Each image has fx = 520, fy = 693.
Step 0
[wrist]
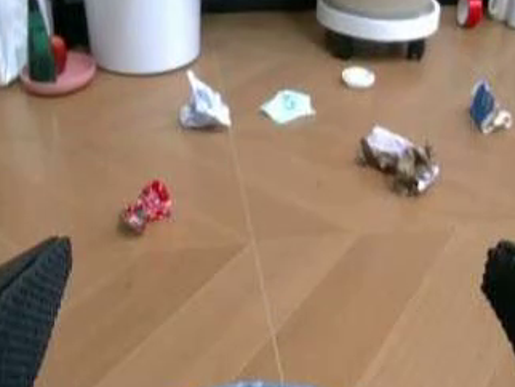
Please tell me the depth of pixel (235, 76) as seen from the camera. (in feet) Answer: 5.1 feet
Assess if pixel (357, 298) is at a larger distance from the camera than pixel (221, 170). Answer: no
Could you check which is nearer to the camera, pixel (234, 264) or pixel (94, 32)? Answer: pixel (234, 264)
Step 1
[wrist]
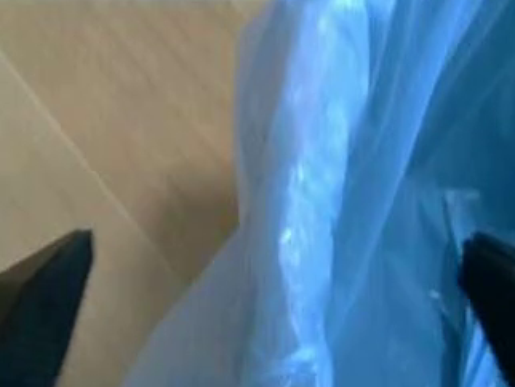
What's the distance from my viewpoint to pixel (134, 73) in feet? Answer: 1.2 feet
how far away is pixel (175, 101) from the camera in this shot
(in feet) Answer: 1.2 feet
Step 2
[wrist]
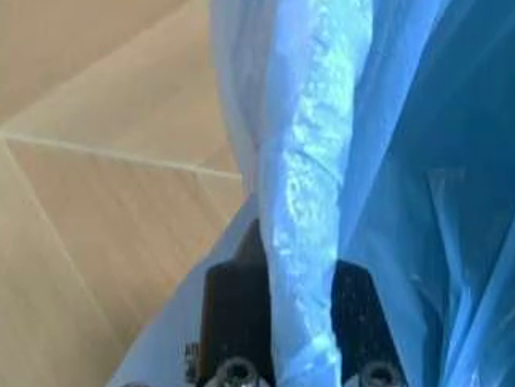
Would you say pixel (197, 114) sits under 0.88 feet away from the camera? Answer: no
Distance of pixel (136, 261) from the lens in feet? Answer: 1.6 feet
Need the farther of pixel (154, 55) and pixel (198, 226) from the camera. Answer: pixel (154, 55)
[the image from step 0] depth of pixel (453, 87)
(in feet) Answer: 5.0 feet
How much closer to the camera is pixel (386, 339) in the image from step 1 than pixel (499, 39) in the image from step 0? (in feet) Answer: 5.1 feet
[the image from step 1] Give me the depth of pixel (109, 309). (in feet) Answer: 1.1 feet
